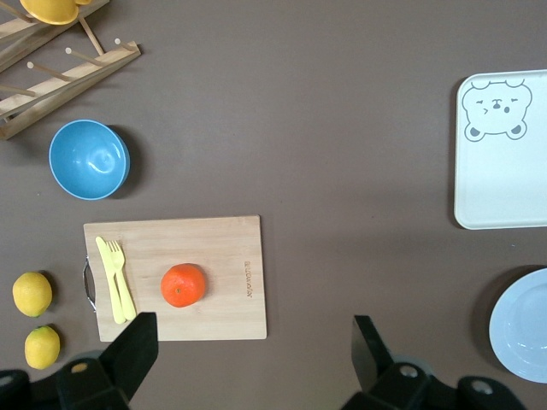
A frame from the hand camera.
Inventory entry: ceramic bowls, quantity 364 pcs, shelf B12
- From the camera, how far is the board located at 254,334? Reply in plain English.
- 62.8 centimeters.
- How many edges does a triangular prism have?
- Nine edges
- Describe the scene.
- Kitchen items and fruit are spread out on a flat surface, seen from above. A wooden board holds a yellow knife, a yellow fork and an orange fruit, with two lemons and a blue bowl nearby. A wooden rack with a yellow mug is at the upper left, a white tray and a pale plate are on the right, and dark gripper fingers show at the bottom.
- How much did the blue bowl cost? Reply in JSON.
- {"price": null, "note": "can't tell from the photo"}
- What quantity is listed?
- 364 pcs
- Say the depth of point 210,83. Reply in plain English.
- Approximately 57.7 centimeters.
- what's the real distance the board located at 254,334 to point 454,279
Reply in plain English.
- Best guess: 38.7 centimeters.
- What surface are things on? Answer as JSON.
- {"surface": "plain flat tabletop-like surface", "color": "grayish brown"}
